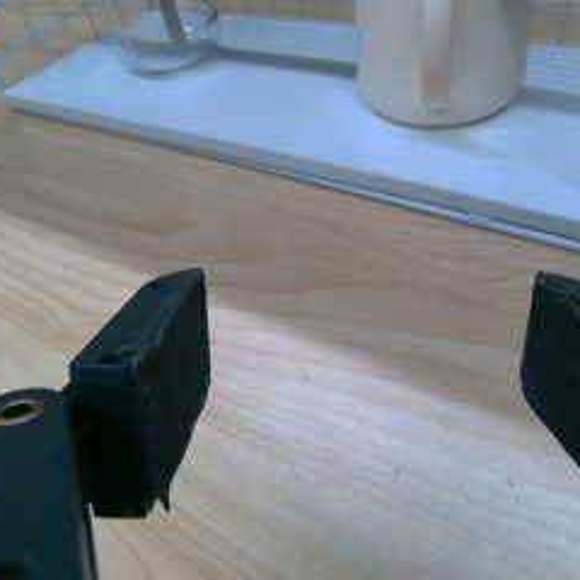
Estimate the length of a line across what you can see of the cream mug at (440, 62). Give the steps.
Real span ~ 7.7 cm
Opposite edges: (358, 62), (523, 62)
Span in pixels = 523 - 358 = 165 px
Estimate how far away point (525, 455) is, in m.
0.160
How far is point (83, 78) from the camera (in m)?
0.356
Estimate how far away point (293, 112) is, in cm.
28.7
